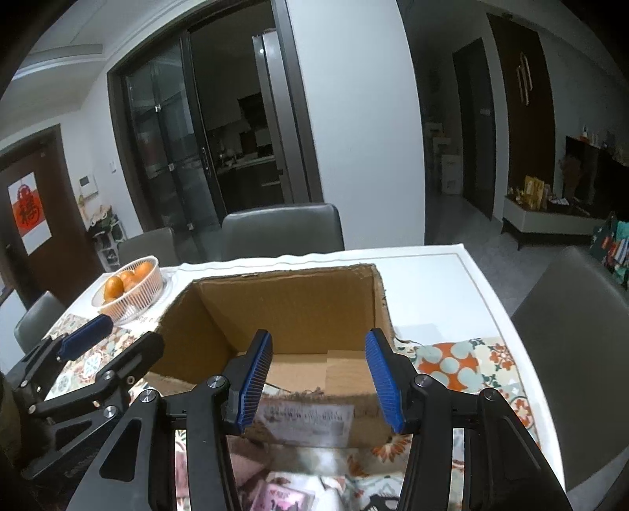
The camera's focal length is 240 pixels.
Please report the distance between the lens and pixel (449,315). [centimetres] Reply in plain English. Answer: I'd say 35.8 cm.
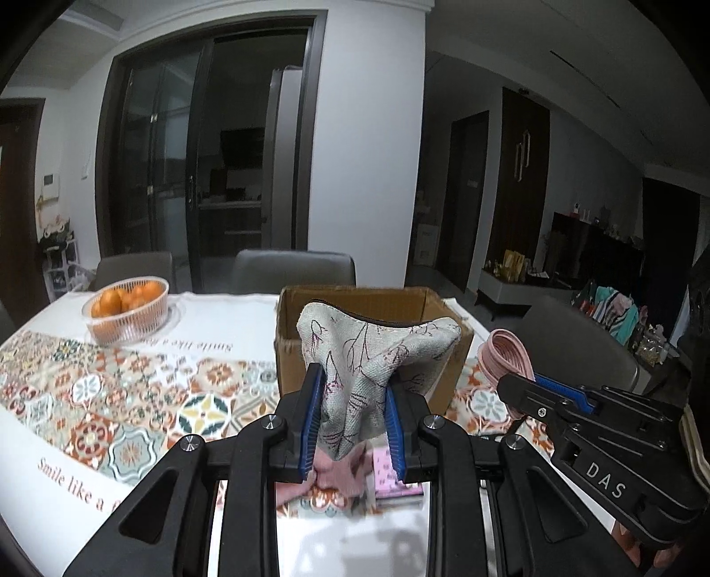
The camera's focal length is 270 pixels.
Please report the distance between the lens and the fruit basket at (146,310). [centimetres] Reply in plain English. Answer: I'd say 46.8 cm.
